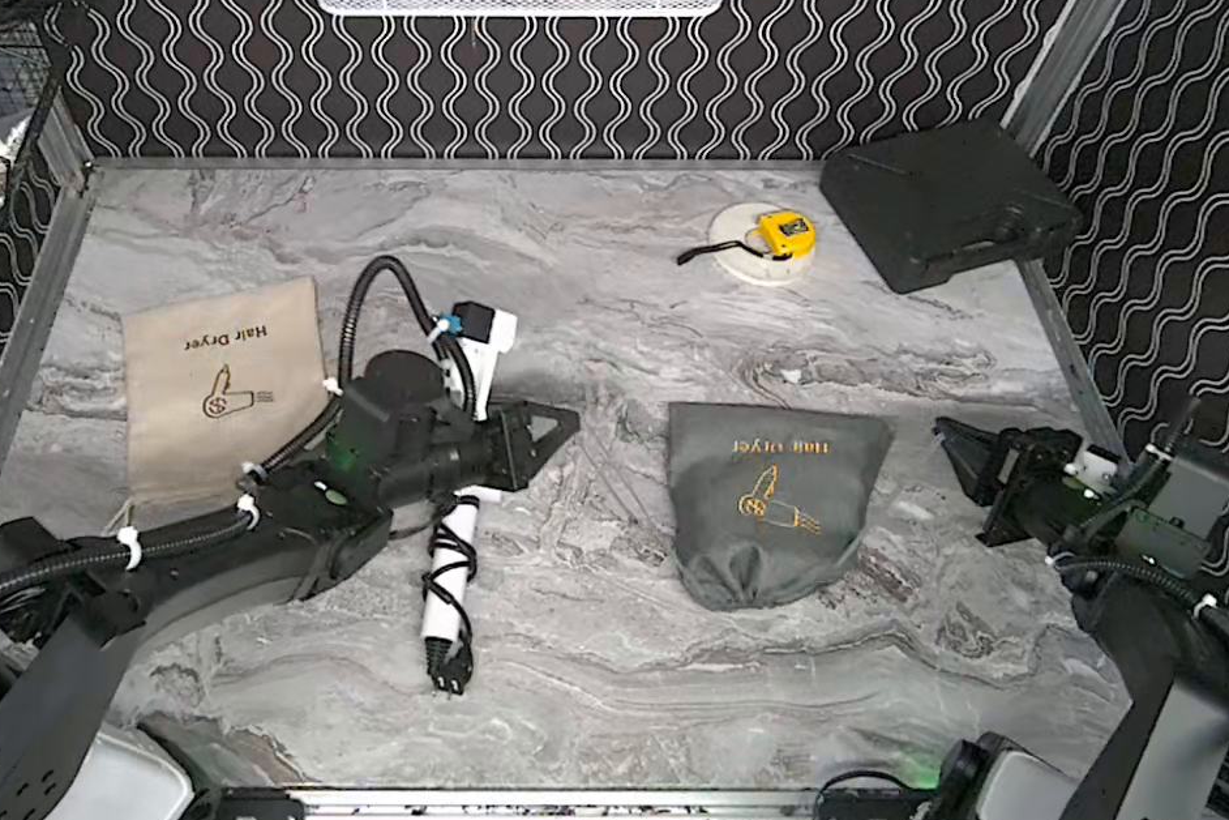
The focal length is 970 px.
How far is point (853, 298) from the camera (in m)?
1.111
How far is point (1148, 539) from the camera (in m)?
0.675
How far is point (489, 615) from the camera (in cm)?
87.8
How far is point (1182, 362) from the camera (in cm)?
93.2
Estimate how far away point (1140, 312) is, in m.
0.997
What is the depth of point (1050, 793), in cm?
57.6
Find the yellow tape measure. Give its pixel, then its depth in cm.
(789, 234), 112.8 cm
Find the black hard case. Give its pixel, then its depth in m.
(980, 192), 1.143 m
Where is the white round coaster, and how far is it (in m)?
(737, 222), 1.168 m
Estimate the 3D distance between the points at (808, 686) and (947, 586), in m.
0.170
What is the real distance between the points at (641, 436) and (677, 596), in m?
0.170
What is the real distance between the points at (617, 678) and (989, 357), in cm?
54.4
